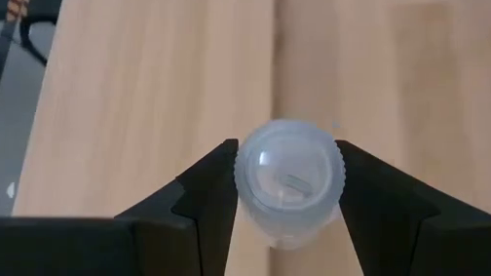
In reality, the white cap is 0.030 m wide.
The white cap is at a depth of 0.083 m.
